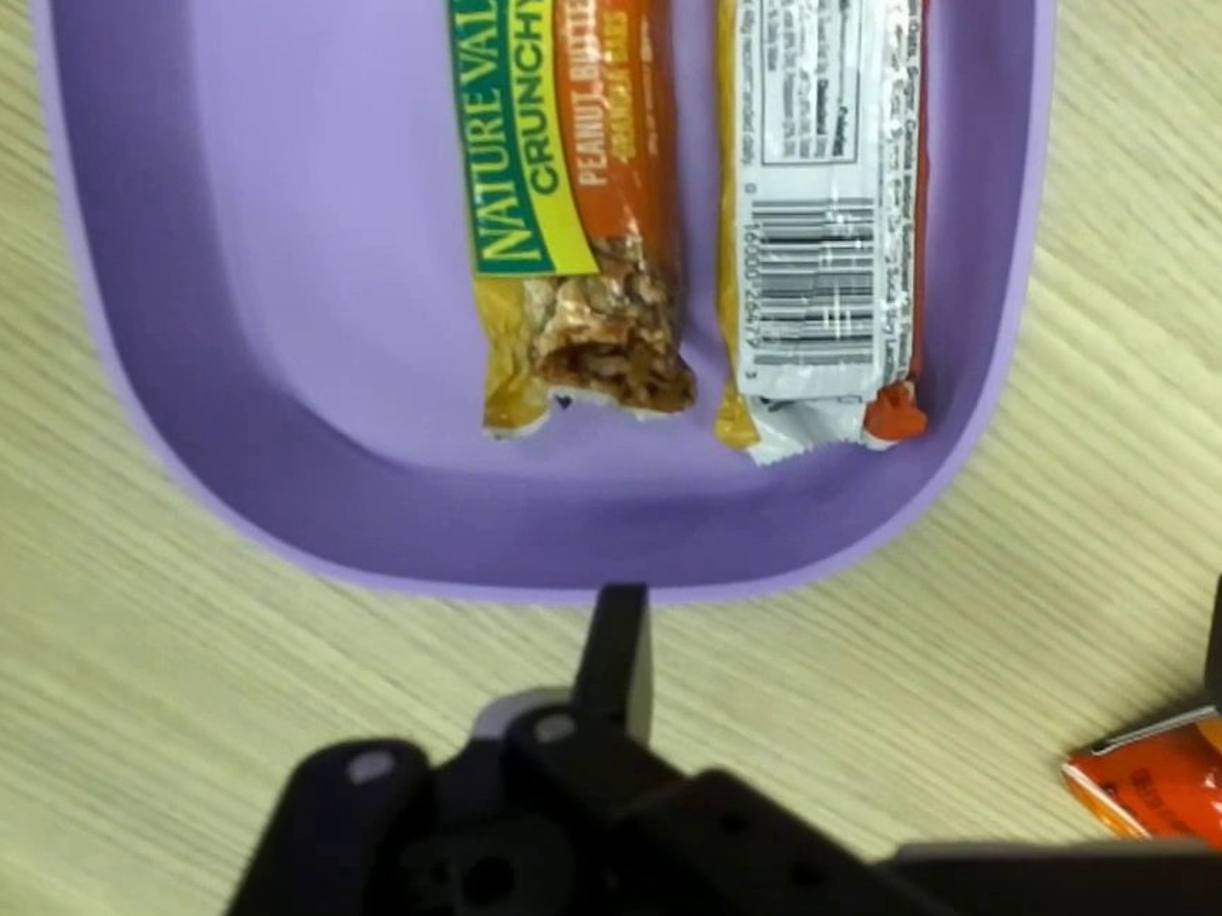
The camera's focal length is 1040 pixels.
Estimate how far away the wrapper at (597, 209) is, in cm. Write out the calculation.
Actual size ≈ 3.9 cm
Edge pixels: (469, 218), (675, 204)
Size in pixels = √((675 − 469)² + (218 − 204)²) = 206 px
Depth = focal length × actual size / size in pixels = 1040 × 3.9 / 206 = 19.7 cm
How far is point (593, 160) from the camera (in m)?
0.191
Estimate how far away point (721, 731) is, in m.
0.264
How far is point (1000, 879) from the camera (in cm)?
8.9
